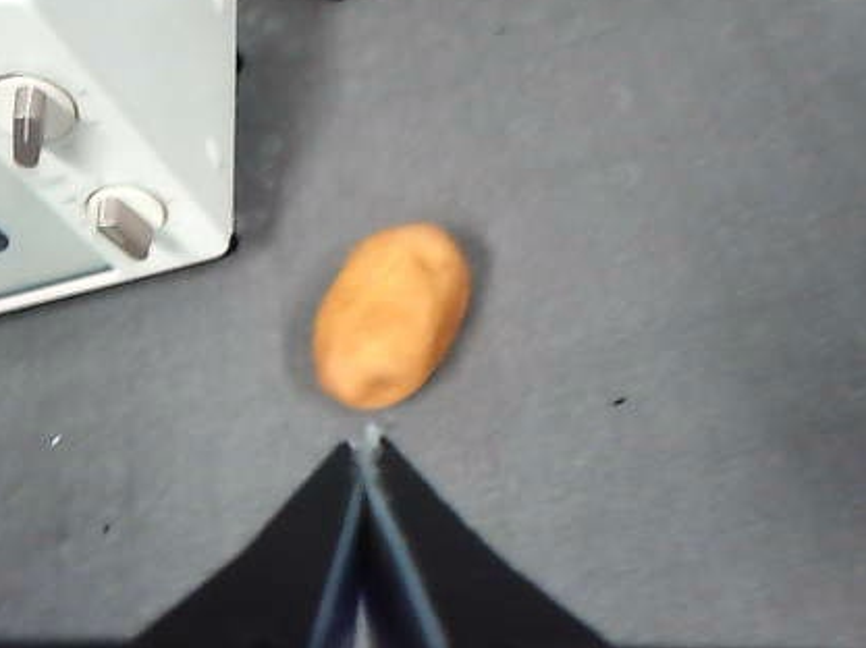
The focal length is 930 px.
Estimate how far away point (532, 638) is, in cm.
8.1
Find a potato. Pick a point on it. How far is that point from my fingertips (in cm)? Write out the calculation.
Where the fingertips would meet: pixel (379, 506), depth: about 12.3 cm
Potato: pixel (389, 316), depth: about 40.2 cm
Ahead = object depth - fingertip depth = 40.2 - 12.3 = 27.9 cm
Right of the fingertips: about 0.7 cm
Down from the fingertips: about -1.5 cm
Distance = sqrt(ahead^2 + right^2 + down^2) = sqrt(27.9^2 + 0.7^2 + (-1.5)^2) = 27.9 cm
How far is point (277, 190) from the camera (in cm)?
53.1
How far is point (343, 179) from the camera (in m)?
0.519
